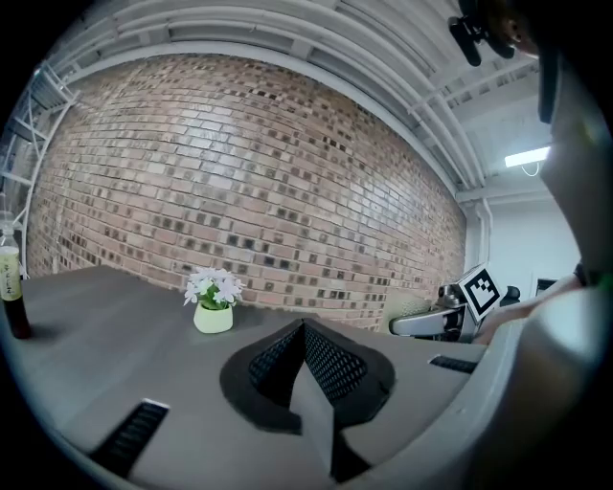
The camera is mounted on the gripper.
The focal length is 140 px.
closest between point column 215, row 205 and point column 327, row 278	point column 215, row 205
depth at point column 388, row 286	99.2 centimetres
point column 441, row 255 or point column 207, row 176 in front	point column 207, row 176
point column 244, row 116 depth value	61.5 centimetres
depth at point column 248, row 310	60.2 centimetres
